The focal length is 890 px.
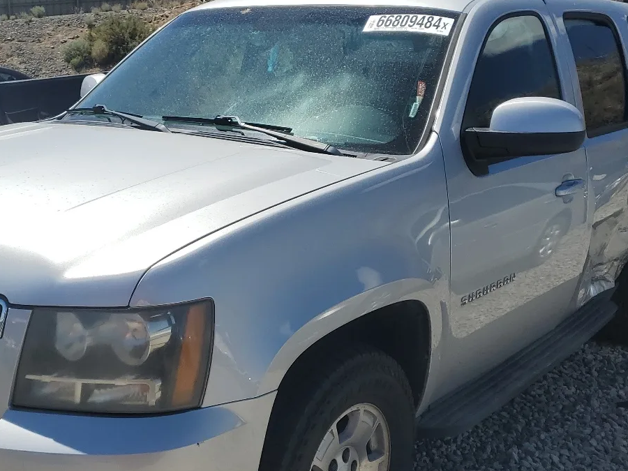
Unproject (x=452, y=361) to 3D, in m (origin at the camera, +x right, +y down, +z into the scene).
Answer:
(0.52, 0.47, 3.37)

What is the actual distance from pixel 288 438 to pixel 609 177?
2538mm

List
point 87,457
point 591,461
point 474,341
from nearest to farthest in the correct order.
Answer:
1. point 87,457
2. point 474,341
3. point 591,461

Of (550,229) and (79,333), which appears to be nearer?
(79,333)

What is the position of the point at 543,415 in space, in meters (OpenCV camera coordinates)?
(1.16, 0.91, 4.55)

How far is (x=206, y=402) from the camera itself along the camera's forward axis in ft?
7.40

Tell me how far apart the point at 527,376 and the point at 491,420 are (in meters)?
0.77

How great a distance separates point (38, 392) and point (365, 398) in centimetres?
104

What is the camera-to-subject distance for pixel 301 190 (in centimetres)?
270

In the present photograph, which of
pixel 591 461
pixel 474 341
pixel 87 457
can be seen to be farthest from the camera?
pixel 591 461

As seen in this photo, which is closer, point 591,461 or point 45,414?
point 45,414

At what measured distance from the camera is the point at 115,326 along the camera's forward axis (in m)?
2.20

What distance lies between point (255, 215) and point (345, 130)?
883mm

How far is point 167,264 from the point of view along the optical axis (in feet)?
7.35

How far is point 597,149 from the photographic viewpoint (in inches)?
168

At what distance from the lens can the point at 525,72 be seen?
389 cm

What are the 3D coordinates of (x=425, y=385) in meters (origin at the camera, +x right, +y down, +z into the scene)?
(0.40, 0.54, 3.23)

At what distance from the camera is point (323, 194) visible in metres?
2.70

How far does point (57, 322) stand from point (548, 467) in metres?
2.63

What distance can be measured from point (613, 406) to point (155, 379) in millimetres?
3197

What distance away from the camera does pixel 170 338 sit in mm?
2222

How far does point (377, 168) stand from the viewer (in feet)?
9.72
